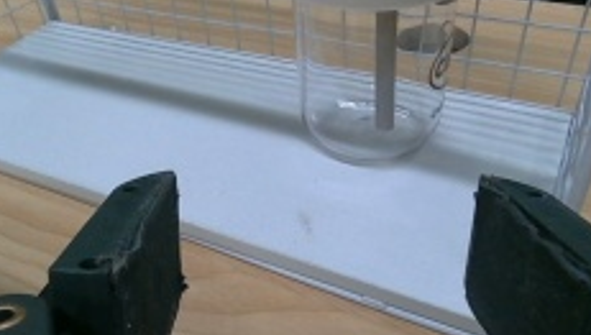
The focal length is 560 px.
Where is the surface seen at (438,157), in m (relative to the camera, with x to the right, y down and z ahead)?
(0.071, -0.005, 0.278)

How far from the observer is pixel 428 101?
255 mm

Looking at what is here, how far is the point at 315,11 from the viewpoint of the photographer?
0.753 ft

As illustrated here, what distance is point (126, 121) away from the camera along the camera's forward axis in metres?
0.326

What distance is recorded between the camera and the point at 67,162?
0.986 ft

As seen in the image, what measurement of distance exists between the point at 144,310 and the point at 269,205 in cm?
18.0

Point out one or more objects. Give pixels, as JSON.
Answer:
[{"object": "clear glass jar", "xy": [374, 31]}]

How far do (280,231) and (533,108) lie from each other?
0.159 meters

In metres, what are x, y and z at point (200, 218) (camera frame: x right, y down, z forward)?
(-0.044, 0.024, 0.257)

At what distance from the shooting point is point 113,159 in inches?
11.73

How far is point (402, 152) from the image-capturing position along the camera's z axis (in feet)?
0.883

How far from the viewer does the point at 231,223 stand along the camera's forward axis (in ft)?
0.828

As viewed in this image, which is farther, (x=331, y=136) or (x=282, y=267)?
(x=331, y=136)

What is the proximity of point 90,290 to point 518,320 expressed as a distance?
64 millimetres

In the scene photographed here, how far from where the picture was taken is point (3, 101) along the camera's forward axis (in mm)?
359

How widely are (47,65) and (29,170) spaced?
121 millimetres

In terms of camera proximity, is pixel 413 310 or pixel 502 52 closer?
pixel 413 310

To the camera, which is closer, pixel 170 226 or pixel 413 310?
pixel 170 226
